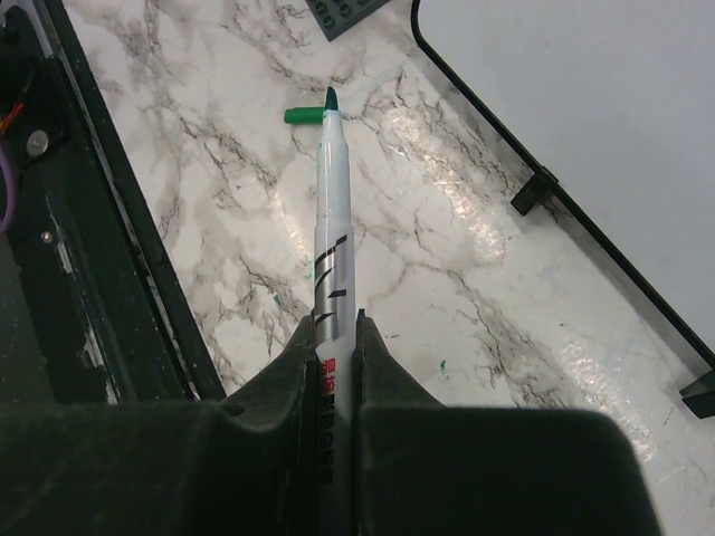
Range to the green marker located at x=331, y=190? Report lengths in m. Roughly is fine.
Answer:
Around 0.11 metres
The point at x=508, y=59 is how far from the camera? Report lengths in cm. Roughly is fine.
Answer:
Around 26 centimetres
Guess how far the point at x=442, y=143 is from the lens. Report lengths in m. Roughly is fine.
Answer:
Around 0.32 metres
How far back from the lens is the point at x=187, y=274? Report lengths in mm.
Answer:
Around 370 millimetres
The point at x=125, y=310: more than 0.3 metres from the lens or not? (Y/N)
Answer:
Y
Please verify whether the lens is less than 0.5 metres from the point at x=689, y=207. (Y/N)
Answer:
Y
